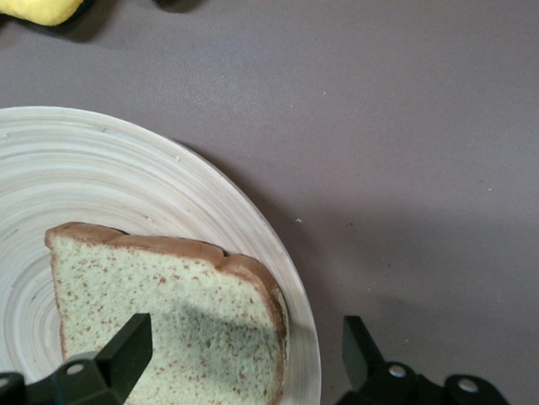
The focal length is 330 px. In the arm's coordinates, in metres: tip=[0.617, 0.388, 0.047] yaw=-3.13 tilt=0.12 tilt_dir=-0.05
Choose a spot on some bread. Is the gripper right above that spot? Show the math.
Bread: at (216, 305)
Where the gripper would land: (250, 322)
Offset right in the picture ~ -0.018 m
Offset up in the picture ~ 0.007 m
Picture right, in the arm's axes = (cos(yaw), sin(yaw)) = (cos(-3.13), sin(-3.13)) = (-1.000, -0.012)
Picture up, in the arm's axes = (-sin(yaw), cos(yaw)) = (0.012, -1.000)
Move = offset right * picture right + offset up * picture up = -0.018 * (-1.000, -0.012) + 0.007 * (0.012, -1.000) = (0.018, -0.007) m
Goal = tip + move = (0.617, 0.388) + (0.018, -0.007) = (0.635, 0.381) m
Length of the move = sqrt(0.018**2 + (-0.007)**2) = 0.019 m
Lined up (within 0.02 m)? 0.019 < 0.02, so yes
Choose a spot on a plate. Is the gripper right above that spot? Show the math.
Plate: at (76, 164)
Where the gripper would land: (250, 322)
Offset right in the picture ~ -0.099 m
Offset up in the picture ~ 0.081 m
Picture right, in the arm's axes = (cos(yaw), sin(yaw)) = (cos(-3.13), sin(-3.13)) = (-1.000, -0.012)
Picture up, in the arm's axes = (-sin(yaw), cos(yaw)) = (0.012, -1.000)
Move = offset right * picture right + offset up * picture up = -0.099 * (-1.000, -0.012) + 0.081 * (0.012, -1.000) = (0.100, -0.080) m
Goal = tip + move = (0.617, 0.388) + (0.100, -0.080) = (0.717, 0.308) m
Length of the move = sqrt(0.100**2 + (-0.080)**2) = 0.128 m
Lined up (within 0.02 m)? 0.128 >= 0.02, so no
